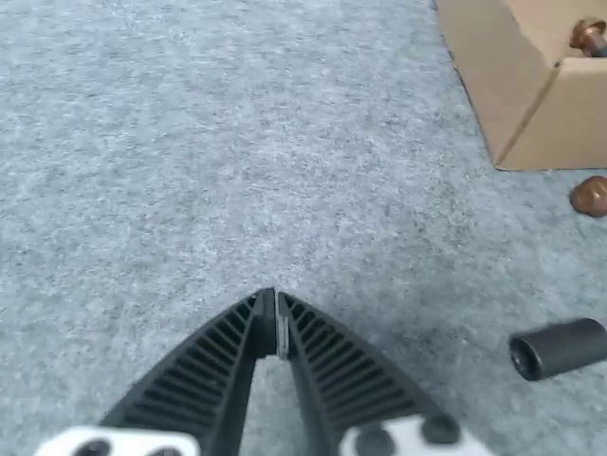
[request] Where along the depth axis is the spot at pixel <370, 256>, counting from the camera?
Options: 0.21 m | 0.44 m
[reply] 0.21 m
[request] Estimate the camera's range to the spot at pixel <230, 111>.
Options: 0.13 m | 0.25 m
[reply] 0.25 m
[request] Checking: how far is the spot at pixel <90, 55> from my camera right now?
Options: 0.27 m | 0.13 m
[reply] 0.27 m
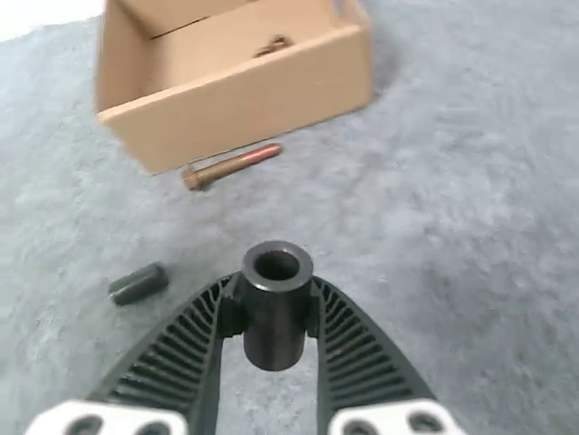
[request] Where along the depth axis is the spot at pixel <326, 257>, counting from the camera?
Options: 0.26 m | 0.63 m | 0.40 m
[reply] 0.26 m
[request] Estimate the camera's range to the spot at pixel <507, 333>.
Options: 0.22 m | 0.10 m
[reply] 0.22 m
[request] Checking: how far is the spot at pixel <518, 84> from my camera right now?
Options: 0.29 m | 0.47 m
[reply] 0.29 m
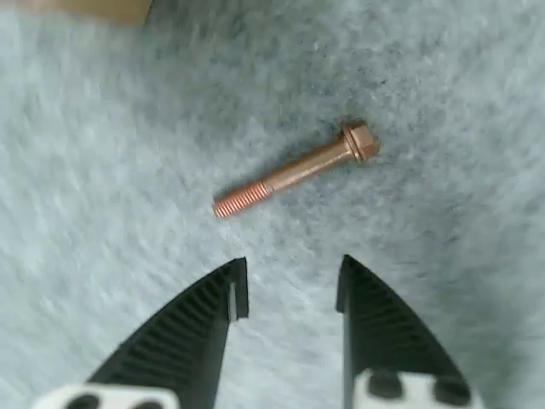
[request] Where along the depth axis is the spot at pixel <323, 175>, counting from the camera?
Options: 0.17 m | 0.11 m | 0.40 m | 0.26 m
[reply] 0.17 m
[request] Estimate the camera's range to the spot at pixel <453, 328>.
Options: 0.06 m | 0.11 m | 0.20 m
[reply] 0.20 m
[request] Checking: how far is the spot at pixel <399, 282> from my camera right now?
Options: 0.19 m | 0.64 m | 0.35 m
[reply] 0.19 m
